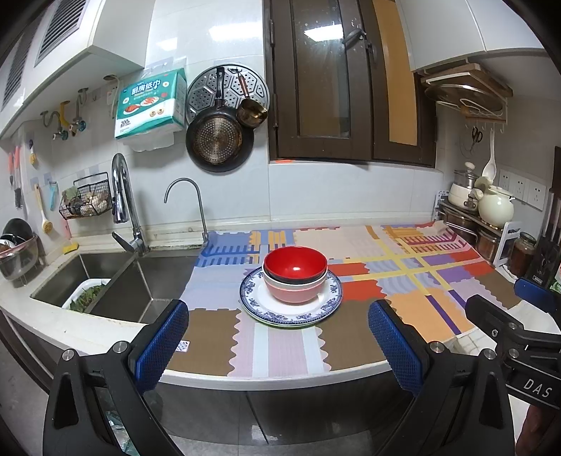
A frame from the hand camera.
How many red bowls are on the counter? There is one red bowl on the counter.
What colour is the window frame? The window frame is dark brown.
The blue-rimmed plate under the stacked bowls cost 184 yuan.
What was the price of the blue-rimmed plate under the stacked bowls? The blue-rimmed plate cost 184 yuan.
Nearer to camera: the blue-patterned white plate near x=326, y=306, or the wall near x=236, y=196? Use a full sentence. Measured from the camera, the closer of the blue-patterned white plate near x=326, y=306 and the wall near x=236, y=196 is the blue-patterned white plate.
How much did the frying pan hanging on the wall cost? The photo doesn't show what the frying pan cost, so I can't tell.
